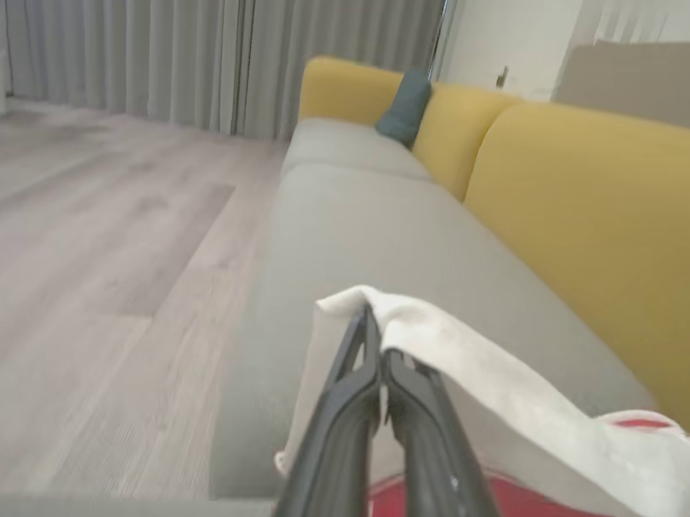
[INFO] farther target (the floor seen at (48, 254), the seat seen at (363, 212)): floor
